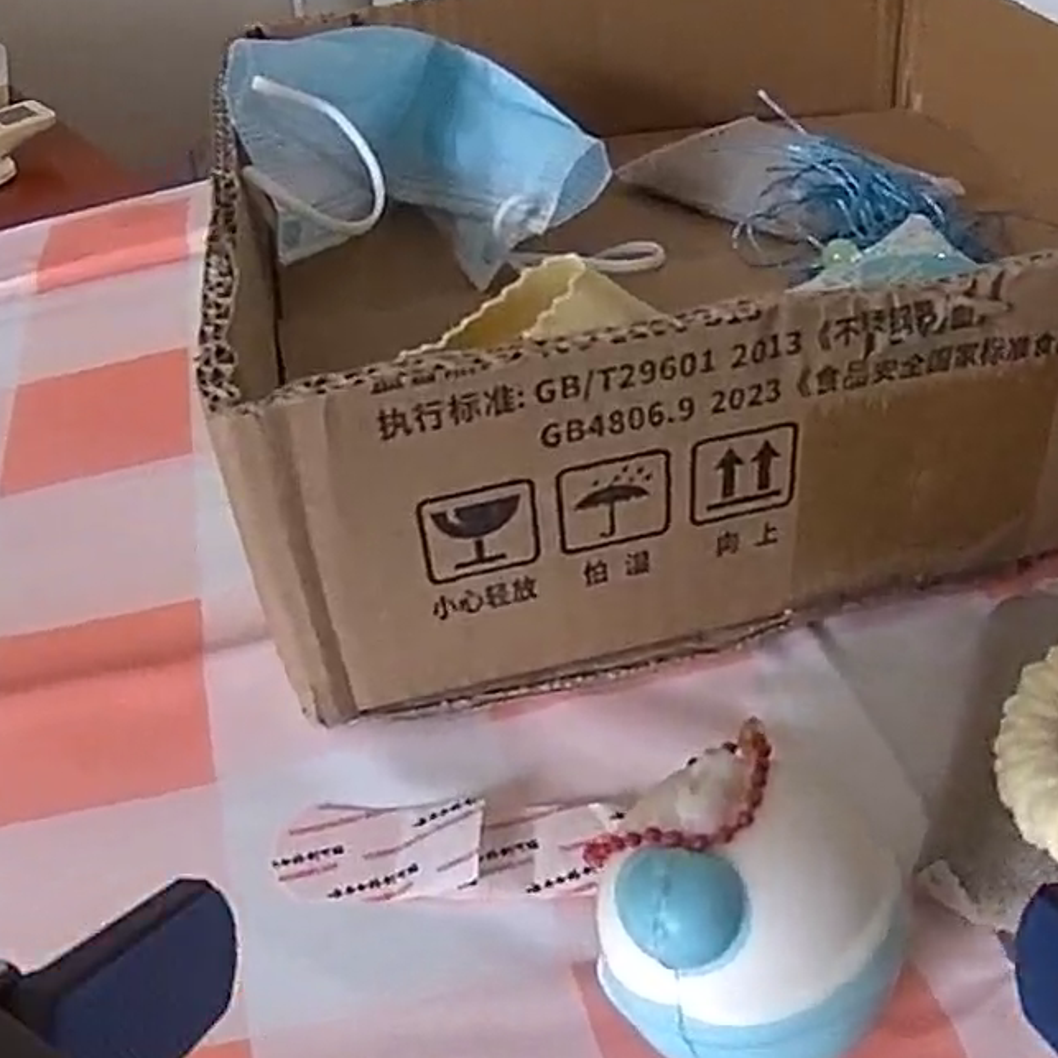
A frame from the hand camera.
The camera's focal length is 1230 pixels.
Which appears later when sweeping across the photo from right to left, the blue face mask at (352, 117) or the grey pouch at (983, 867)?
the blue face mask
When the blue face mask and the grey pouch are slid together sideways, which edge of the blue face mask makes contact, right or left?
right
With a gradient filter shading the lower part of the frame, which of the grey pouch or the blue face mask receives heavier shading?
the grey pouch
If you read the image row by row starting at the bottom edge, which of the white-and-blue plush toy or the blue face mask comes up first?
the white-and-blue plush toy
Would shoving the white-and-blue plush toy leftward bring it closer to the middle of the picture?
yes
